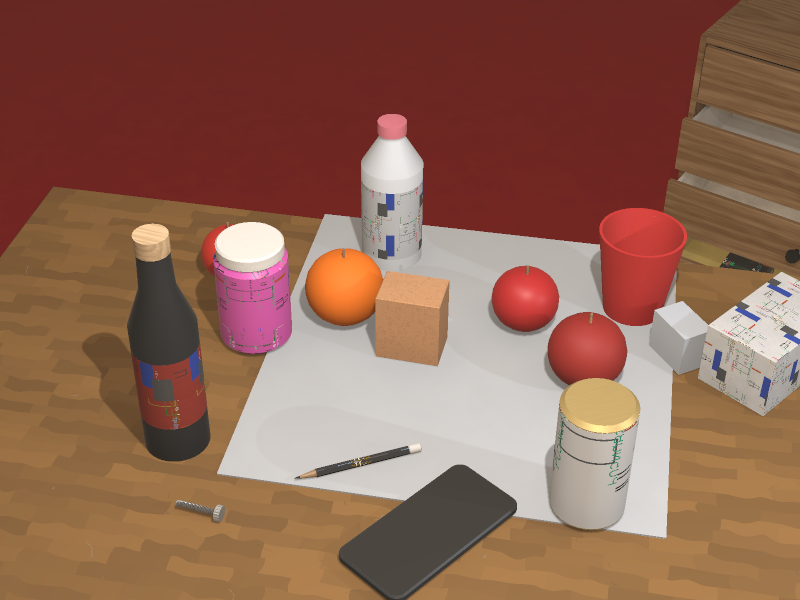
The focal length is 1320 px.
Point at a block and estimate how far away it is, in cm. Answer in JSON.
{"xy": [678, 337], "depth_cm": 127.1}
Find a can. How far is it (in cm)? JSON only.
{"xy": [593, 453], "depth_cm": 106.9}
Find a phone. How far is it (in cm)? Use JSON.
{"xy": [427, 532], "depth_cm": 111.5}
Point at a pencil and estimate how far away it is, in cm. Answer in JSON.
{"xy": [362, 461], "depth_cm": 118.3}
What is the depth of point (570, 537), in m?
1.12
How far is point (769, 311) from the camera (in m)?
1.26
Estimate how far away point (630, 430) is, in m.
1.06
